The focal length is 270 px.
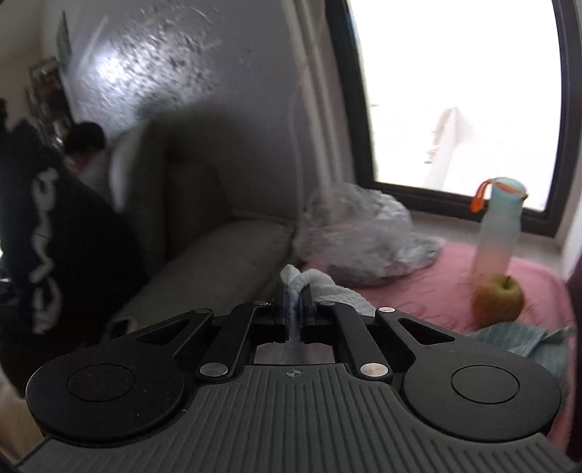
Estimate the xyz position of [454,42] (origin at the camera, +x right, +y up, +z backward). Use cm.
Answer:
(27.7, 34.1, -32.7)

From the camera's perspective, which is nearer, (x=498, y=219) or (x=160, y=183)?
(x=498, y=219)

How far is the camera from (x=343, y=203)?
43.6 cm

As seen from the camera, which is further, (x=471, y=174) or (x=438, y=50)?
(x=471, y=174)

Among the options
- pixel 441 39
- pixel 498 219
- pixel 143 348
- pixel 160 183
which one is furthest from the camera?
pixel 160 183

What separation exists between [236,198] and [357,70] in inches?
16.57

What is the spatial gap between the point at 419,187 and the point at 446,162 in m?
0.081

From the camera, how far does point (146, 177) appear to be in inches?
25.23

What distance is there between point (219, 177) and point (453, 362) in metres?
0.700

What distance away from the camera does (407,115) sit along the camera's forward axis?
1.535 feet

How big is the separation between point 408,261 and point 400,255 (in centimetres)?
2.0

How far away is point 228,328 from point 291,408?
0.125ft

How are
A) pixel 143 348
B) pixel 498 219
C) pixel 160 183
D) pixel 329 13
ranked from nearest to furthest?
1. pixel 143 348
2. pixel 498 219
3. pixel 329 13
4. pixel 160 183

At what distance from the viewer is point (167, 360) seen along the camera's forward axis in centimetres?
5.8

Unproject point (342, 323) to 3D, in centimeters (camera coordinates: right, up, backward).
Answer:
(1.4, -2.8, -8.2)

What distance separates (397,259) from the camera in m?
0.382

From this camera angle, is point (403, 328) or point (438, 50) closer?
point (403, 328)

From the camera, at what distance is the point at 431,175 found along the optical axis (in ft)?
1.649

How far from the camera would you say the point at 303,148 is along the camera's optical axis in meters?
0.501

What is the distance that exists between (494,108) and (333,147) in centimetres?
34.1

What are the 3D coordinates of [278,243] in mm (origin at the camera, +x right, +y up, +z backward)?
(-39, -15, -563)

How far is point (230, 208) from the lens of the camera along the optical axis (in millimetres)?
720

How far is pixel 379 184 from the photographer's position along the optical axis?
57.1cm
